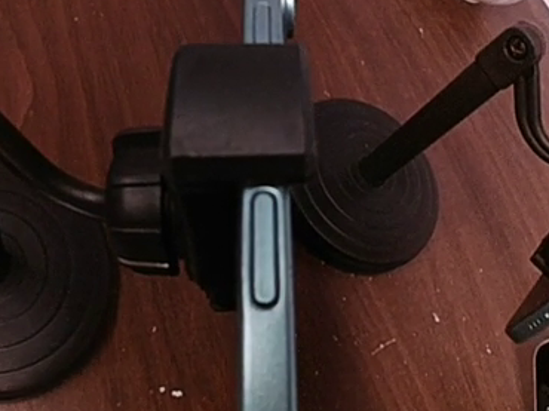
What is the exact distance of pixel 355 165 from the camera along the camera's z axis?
0.947 feet

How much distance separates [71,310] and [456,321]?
0.223 metres

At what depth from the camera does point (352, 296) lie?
27.6 cm

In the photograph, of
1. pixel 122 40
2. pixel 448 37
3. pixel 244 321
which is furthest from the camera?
pixel 448 37

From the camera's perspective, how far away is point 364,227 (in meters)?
0.277

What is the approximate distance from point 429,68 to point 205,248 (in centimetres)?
34.4

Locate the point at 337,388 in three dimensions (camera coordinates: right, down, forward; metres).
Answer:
(0.033, 0.095, 0.251)

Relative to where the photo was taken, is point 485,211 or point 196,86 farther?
point 485,211

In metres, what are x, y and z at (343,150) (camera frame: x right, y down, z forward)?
(0.040, -0.032, 0.290)

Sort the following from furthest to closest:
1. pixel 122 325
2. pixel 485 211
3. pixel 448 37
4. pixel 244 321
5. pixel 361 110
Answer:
pixel 448 37, pixel 485 211, pixel 361 110, pixel 122 325, pixel 244 321

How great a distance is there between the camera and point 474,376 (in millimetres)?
286

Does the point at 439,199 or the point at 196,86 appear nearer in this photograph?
the point at 196,86

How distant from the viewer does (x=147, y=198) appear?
92 millimetres

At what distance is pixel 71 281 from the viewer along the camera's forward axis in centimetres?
20.6

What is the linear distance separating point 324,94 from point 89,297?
0.657ft

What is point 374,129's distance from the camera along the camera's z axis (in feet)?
1.009

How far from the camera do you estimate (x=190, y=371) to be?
22.7cm

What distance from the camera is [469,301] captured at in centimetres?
30.7

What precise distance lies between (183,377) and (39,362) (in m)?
0.068

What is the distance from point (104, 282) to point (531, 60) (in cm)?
20.4

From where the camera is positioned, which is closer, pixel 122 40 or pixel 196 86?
pixel 196 86

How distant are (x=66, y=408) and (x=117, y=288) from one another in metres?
0.062

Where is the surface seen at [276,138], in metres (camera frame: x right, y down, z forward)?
(0.000, -0.010, 0.074)
